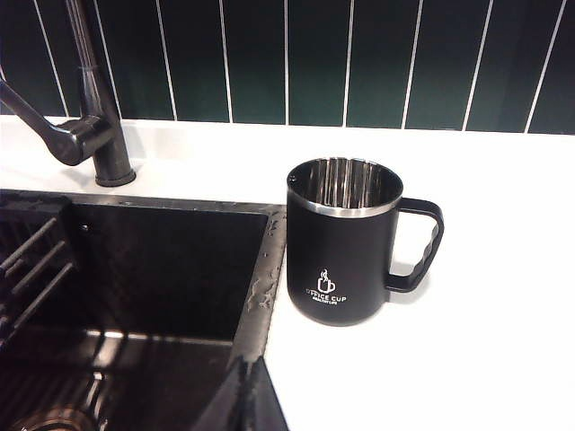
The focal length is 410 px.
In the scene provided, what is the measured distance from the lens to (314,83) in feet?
1.718

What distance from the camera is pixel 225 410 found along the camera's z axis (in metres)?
0.079

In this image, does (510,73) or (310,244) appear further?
(510,73)

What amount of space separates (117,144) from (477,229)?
1.420 ft

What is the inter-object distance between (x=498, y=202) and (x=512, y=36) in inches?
7.51

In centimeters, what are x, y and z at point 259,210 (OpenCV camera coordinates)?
(-3.8, -0.4, 45.6)

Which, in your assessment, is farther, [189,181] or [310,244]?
[189,181]

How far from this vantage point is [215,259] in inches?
18.94

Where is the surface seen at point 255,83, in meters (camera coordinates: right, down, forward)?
(-0.048, -0.170, 0.533)

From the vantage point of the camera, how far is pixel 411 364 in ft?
0.958

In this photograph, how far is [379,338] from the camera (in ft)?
1.025

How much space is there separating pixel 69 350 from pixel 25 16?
0.429 m

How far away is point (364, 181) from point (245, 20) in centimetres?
28.6

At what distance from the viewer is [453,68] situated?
0.495m

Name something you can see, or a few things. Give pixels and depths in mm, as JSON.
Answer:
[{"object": "sink", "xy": [162, 269], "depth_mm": 498}, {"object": "white counter", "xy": [503, 296], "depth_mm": 352}]

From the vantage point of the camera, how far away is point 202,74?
53.5 centimetres

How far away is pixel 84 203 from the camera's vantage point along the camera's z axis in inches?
18.32

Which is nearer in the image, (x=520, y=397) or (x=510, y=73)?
(x=520, y=397)
